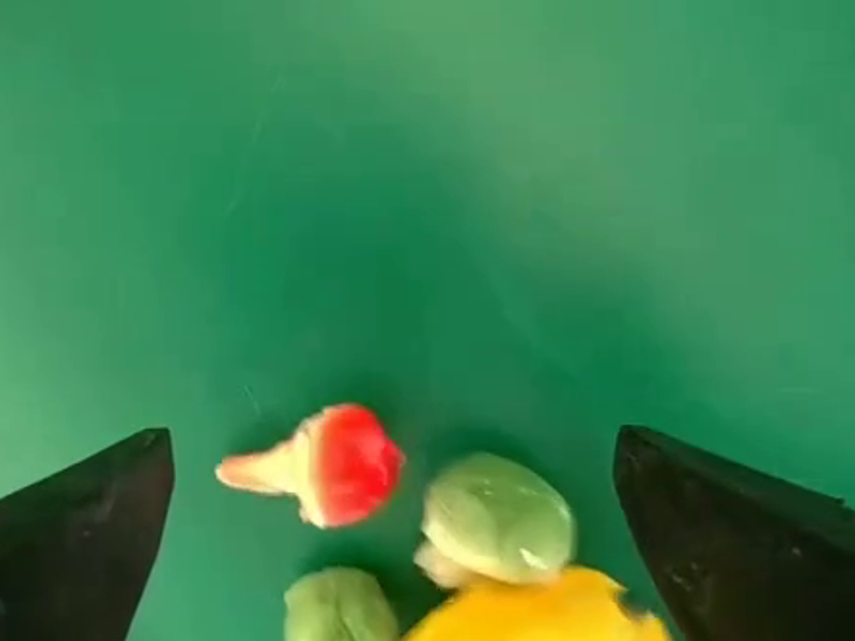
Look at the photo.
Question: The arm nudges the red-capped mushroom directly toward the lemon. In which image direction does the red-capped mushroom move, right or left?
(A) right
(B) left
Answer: A

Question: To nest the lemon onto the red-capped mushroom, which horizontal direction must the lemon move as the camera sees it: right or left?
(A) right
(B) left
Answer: B

